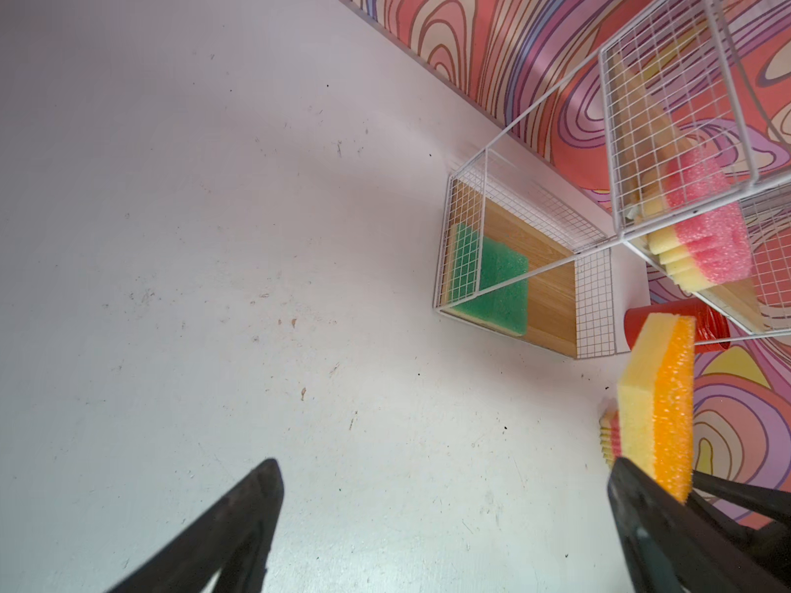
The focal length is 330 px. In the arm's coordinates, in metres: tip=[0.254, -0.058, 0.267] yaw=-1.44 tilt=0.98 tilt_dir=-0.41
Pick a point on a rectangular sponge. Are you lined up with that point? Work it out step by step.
Rectangular sponge: pixel (654, 388)
Spot straight below the gripper: (264, 433)
Error right in the image ≈ 0.100 m
Error up in the image ≈ 0.026 m
Image right, in the arm's axes = (cos(yaw), sin(yaw)) = (cos(-1.44), sin(-1.44)) = (0.130, -0.991)
Image up, in the arm's axes = (-sin(yaw), cos(yaw)) = (0.991, 0.130)
Move = error right * image right + error up * image up = 0.100 * (0.130, -0.991) + 0.026 * (0.991, 0.130) = (0.039, -0.096) m
Goal = tip + move = (0.254, -0.058) + (0.039, -0.096) = (0.293, -0.154) m
Distance to move = sqrt(0.039^2 + (-0.096)^2) = 0.104 m
Lined up (within 0.02 m)? 0.104 >= 0.02, so no
